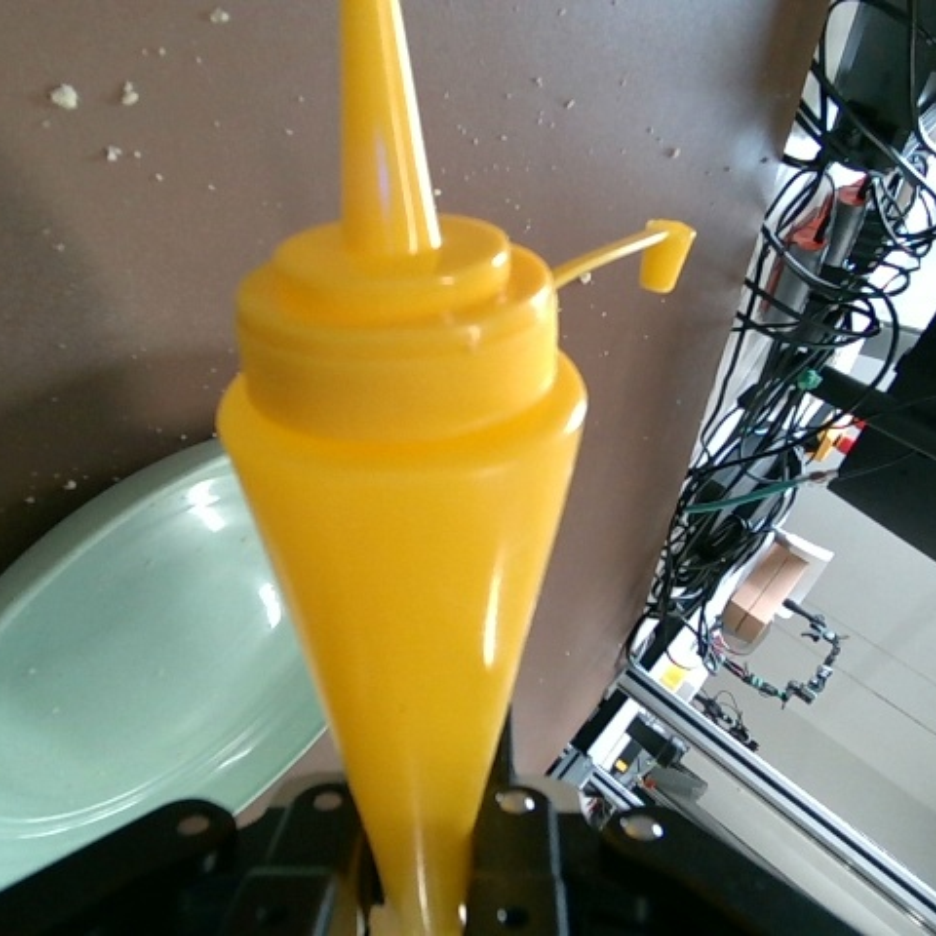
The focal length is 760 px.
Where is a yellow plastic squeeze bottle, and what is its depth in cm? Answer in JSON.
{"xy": [400, 418], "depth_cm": 8.0}
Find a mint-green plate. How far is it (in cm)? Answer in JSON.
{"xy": [123, 677], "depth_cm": 25.5}
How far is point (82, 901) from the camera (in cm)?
9.4
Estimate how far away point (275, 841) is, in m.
0.109
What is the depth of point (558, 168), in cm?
30.6
